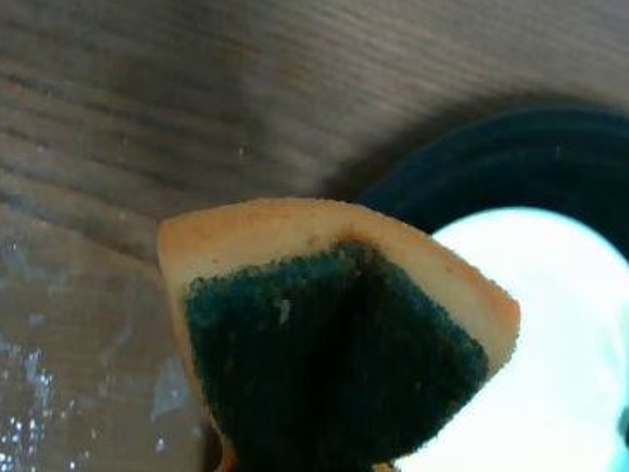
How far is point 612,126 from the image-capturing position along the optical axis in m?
0.28

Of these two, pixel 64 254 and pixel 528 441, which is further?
pixel 528 441

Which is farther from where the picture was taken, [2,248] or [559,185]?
[559,185]

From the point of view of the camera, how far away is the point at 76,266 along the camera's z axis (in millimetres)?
208

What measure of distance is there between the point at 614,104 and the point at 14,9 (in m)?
0.29

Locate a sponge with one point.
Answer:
(330, 345)

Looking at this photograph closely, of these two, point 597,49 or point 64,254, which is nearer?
point 64,254

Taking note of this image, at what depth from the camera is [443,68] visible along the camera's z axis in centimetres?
27.0

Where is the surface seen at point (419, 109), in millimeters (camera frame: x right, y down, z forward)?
(49, -59, 264)

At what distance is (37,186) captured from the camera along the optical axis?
20.4 centimetres

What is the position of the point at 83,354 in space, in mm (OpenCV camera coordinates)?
(-87, 45, 207)

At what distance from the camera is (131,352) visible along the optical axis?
0.699 ft

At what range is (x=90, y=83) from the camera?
0.699 feet

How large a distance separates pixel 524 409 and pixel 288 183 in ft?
0.53

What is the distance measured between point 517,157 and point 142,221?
172mm

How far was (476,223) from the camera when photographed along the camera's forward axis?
0.26 meters

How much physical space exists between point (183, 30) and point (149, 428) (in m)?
0.16

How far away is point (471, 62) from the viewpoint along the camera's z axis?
0.28 metres
